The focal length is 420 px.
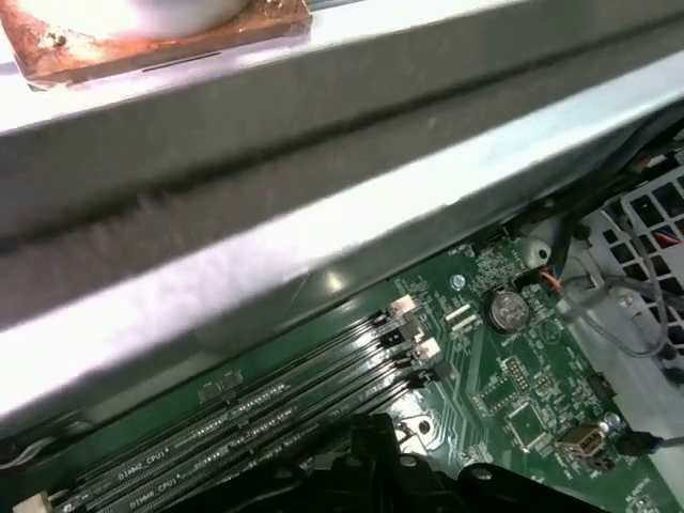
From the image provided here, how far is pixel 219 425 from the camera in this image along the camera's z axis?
0.16 m

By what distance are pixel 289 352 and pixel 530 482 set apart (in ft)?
0.34

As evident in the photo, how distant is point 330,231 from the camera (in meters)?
0.04

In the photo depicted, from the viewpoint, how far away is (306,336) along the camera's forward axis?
0.18 m

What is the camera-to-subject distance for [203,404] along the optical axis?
6.38 inches

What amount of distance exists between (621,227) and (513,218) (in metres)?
0.07

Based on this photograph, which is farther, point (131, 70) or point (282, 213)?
point (131, 70)

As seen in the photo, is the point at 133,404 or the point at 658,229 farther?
the point at 658,229

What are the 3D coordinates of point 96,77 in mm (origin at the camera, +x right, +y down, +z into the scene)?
(-126, -94, 214)

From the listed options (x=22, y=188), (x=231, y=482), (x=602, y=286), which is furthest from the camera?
(x=602, y=286)

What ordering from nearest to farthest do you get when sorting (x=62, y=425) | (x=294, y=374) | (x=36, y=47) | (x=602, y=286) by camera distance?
(x=62, y=425) → (x=294, y=374) → (x=36, y=47) → (x=602, y=286)

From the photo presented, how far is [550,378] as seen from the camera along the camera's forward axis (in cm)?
20.5

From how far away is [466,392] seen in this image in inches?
7.54

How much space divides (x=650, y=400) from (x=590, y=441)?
0.07 meters

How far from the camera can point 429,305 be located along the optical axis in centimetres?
20.1

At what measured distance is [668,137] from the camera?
200 millimetres

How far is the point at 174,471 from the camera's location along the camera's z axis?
6.00 inches

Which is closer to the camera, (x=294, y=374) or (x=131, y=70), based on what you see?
(x=294, y=374)

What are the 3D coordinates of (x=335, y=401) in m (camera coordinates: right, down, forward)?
(-0.003, 0.058, 0.175)

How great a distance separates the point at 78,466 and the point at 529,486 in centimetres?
14.4

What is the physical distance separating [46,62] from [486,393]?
0.863 ft

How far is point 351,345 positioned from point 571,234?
163 millimetres

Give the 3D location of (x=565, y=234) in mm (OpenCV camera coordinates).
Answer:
(136, -16, 255)
